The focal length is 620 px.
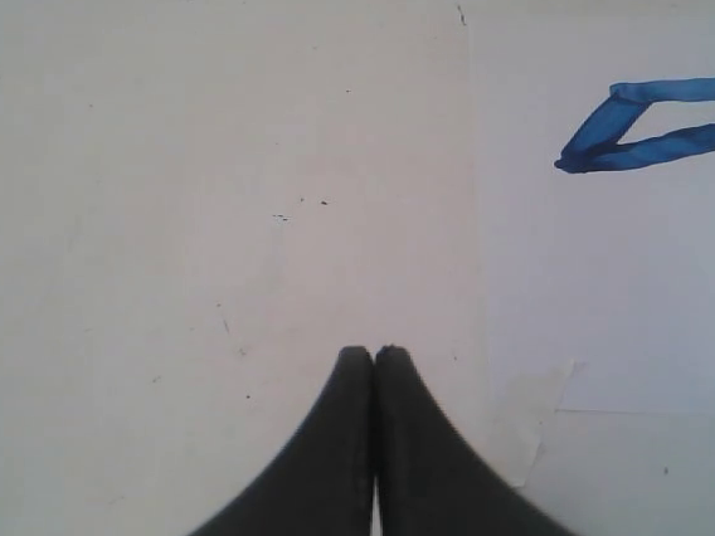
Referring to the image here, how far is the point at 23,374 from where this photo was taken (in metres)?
0.27

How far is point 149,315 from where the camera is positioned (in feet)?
0.94

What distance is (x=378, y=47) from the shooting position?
1.386 feet

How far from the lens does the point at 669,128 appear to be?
1.142ft

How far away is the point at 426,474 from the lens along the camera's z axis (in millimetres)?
76

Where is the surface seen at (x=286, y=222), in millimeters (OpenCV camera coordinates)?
(-37, -24, 319)

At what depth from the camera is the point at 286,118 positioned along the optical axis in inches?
14.84

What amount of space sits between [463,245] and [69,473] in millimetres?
191

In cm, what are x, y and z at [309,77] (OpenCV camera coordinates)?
(-3.2, -12.6, 40.4)

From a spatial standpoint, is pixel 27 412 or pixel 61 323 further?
pixel 61 323

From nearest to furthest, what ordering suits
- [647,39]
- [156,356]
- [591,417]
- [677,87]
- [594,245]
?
[591,417], [156,356], [594,245], [677,87], [647,39]

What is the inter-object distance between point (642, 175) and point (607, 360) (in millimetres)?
122

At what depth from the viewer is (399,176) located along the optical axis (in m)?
0.34

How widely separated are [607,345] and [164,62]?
0.34 meters

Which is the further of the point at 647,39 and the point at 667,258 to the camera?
the point at 647,39

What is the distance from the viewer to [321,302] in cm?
28.4

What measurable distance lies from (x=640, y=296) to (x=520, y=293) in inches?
2.02

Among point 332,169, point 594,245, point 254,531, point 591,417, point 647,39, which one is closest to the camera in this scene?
point 254,531

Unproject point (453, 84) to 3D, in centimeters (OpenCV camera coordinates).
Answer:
(6.1, -11.7, 38.9)

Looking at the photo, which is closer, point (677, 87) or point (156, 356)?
point (156, 356)

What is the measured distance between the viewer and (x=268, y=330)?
27.6 centimetres

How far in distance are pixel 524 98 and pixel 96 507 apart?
0.31 metres

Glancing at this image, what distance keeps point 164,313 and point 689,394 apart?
0.725 feet
